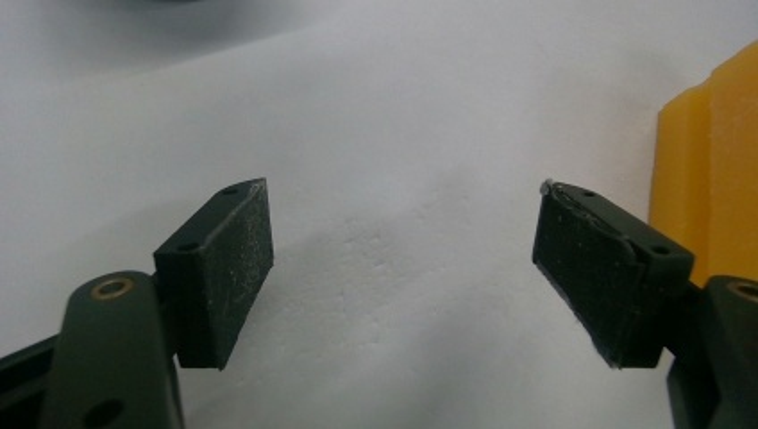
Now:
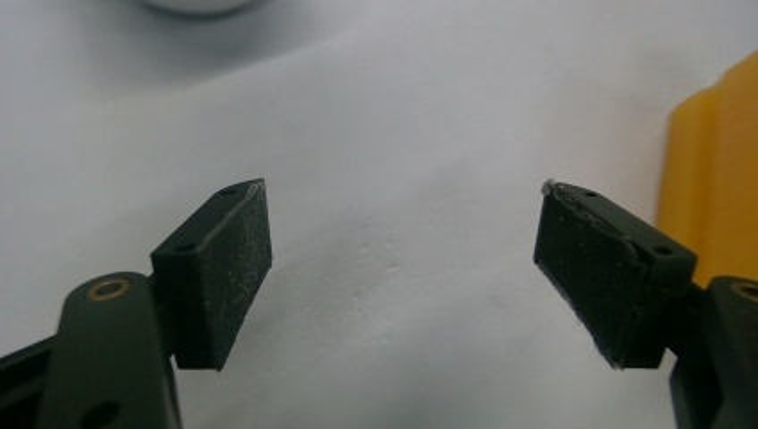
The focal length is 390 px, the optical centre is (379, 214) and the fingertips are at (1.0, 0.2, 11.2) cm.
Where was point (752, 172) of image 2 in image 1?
[751, 166]
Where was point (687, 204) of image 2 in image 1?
[682, 201]
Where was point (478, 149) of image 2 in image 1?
[469, 143]
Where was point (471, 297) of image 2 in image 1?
[465, 297]
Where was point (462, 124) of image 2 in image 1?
[452, 117]
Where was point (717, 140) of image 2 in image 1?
[711, 135]
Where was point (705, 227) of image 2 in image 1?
[703, 225]
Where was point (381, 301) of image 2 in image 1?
[368, 301]
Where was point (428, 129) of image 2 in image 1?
[417, 122]
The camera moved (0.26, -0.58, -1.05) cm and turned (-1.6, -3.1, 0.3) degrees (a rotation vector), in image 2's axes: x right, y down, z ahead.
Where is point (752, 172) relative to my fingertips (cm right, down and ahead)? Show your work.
In image 1: (751, 166)
Lens distortion: small
Corrected for the turn = (751, 166) rotated by (1.6, 3.1, -0.3) degrees = (795, 150)
Shift in x = 795 − 752 = 43 px
Pixels from centre = 795 − 379 = 416 px
Depth = (focal length × move right − pixels from centre × move ahead) ÷ shift = (390 × 0.26 − 416 × (-1.05)) ÷ 43 = (101.4 − (-436.8)) ÷ 43 = 538.2 ÷ 43 = 12.5 cm
Right of the camera ≈ 12.1 cm
Down from the camera ≈ -1.4 cm
From the fingertips = (right, down, depth) − fingertips = (12.1, -1.4, 12.5) − (1.0, 0.2, 11.2) = (11.1, -1.6, 1.3) cm
Between the fingers? no
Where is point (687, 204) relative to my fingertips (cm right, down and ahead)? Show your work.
In image 1: (682, 201)
Lens distortion: small
Corrected for the turn = (682, 201) rotated by (1.6, 3.1, -0.3) degrees = (718, 188)
Shift in x = 718 − 687 = 31 px
Pixels from centre = 718 − 379 = 339 px
Depth = (focal length × move right − pixels from centre × move ahead) ÷ shift = (390 × 0.26 − 339 × (-1.05)) ÷ 31 = (101.4 − (-355.95)) ÷ 31 = 457.35 ÷ 31 = 14.8 cm
Right of the camera ≈ 11.9 cm
Down from the camera ≈ -0.4 cm
From the fingertips = (right, down, depth) − fingertips = (11.9, -0.4, 14.8) − (1.0, 0.2, 11.2) = (10.9, -0.6, 3.6) cm
Between the fingers? no
